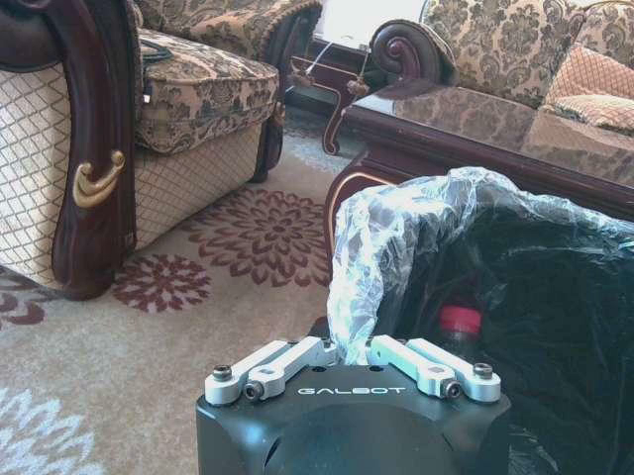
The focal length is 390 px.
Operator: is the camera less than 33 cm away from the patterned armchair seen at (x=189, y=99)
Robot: no
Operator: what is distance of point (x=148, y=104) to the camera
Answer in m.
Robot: Somewhere near 0.736 m.
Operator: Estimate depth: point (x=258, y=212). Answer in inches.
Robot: Estimated at 51.1 in.
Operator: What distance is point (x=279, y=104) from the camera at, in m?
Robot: I'd estimate 1.352 m.
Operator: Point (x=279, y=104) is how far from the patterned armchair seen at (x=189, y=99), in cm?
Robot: Estimated: 60.9 cm.
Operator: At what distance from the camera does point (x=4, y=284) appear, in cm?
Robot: It's roughly 78.9 cm from the lens.
